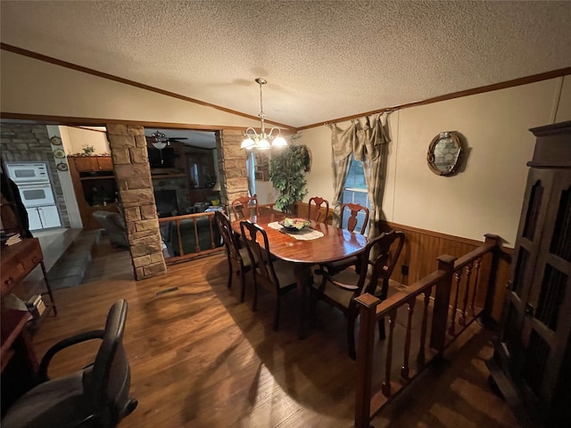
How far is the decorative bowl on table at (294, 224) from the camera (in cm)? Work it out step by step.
Opposite edges: (279, 223), (309, 225)
Actual span ≈ 35.5 cm
Apparent span = sqrt((309 - 279)^2 + (225 - 223)^2) = 30 px
Focal length ≈ 230 px
Depth = focal length * actual span / apparent span = 230 * 35.5 / 30 = 272.2 cm
